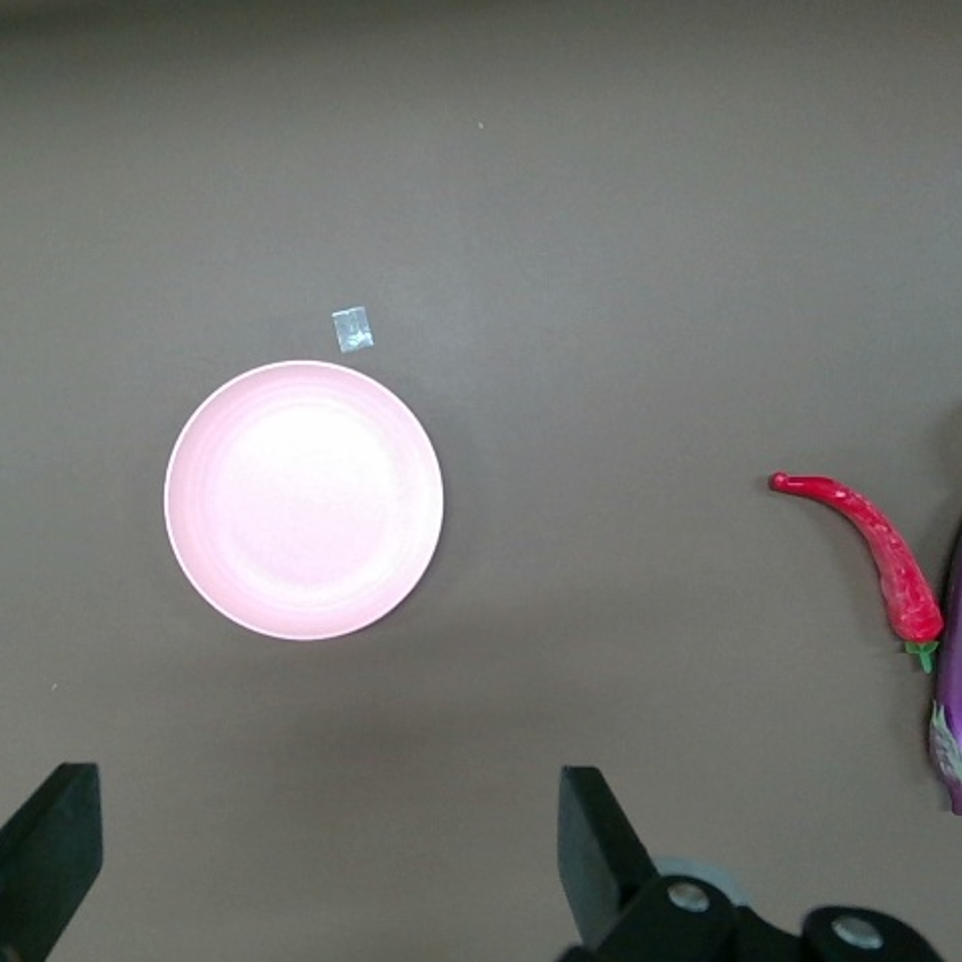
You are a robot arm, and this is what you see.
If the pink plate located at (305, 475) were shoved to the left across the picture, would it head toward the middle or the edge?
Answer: The edge.
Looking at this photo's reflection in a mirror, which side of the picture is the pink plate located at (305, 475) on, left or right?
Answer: Right.
